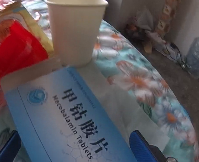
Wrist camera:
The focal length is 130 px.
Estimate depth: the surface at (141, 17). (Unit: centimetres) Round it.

134

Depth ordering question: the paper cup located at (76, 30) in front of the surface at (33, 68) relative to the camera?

No

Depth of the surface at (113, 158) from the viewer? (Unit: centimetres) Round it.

8

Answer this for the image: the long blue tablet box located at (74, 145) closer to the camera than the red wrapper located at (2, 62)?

Yes

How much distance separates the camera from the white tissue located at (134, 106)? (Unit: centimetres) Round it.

15

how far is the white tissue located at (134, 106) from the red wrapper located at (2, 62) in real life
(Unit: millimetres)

144

